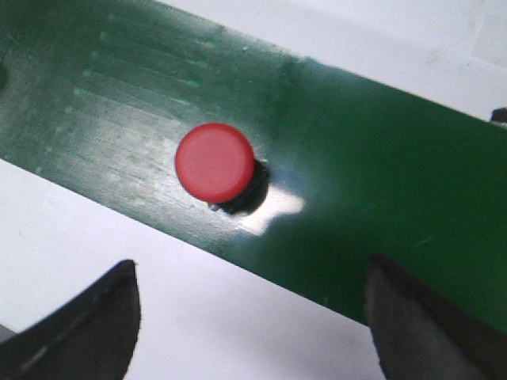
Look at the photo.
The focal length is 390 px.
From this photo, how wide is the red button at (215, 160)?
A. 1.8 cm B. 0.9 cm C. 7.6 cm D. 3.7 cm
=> D
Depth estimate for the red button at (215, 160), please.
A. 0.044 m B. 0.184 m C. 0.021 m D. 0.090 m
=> B
